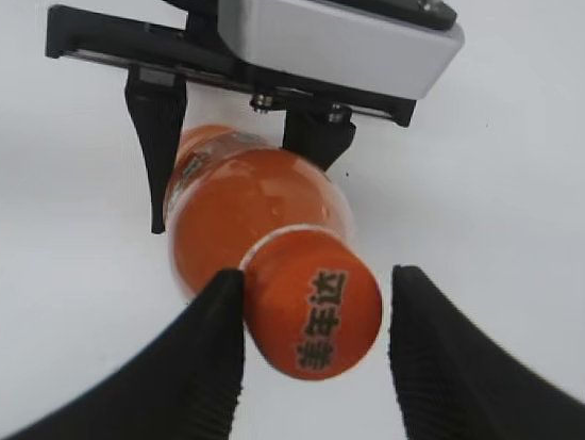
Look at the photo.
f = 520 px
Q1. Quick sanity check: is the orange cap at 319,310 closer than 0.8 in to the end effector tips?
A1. yes

